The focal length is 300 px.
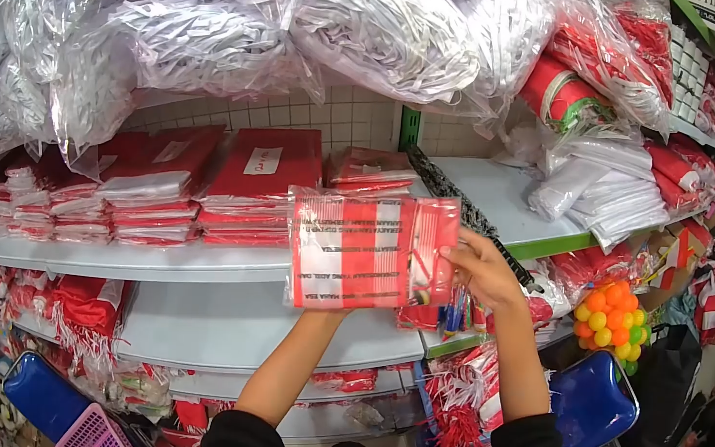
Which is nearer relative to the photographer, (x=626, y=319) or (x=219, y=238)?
(x=219, y=238)

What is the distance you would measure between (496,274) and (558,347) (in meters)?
1.287

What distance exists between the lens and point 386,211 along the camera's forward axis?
1.160 ft

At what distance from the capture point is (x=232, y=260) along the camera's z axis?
449mm

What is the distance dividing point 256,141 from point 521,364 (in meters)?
0.590

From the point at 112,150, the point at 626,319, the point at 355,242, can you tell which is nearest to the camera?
the point at 355,242

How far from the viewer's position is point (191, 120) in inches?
24.53

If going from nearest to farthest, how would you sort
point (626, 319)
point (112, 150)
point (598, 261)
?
1. point (112, 150)
2. point (626, 319)
3. point (598, 261)

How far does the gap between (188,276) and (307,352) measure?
245 mm

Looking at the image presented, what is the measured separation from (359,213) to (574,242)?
20.11 inches

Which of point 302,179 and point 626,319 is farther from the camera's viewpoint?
point 626,319

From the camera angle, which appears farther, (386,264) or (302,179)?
(302,179)

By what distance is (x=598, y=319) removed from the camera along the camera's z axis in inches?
25.20

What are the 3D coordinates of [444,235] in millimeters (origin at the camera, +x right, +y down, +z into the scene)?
(109, 15, 366)

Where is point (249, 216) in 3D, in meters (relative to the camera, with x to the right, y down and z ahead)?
(-0.162, -0.009, 0.427)

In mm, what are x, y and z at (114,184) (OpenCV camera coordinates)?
(-416, -56, 379)

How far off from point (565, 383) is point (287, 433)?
1.147 m

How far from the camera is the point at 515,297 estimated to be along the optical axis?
1.049 ft

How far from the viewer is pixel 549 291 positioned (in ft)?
2.208

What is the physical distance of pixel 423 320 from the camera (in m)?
0.706

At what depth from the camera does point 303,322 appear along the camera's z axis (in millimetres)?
365

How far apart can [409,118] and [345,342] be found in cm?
57.6

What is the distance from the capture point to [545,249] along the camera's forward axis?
0.530 m
